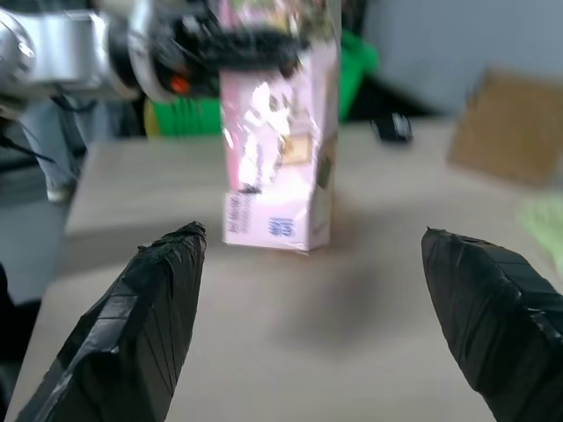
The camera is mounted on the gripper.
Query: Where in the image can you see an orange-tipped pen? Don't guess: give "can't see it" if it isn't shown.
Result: can't see it
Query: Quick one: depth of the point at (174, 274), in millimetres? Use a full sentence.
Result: Relative to the camera, the point at (174, 274) sits at a depth of 76 mm.
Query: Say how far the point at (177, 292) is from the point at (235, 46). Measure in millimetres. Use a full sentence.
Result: From the point at (177, 292) to the point at (235, 46) it is 204 mm.
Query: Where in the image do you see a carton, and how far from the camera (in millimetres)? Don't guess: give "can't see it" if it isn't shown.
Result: (281, 176), 252 mm
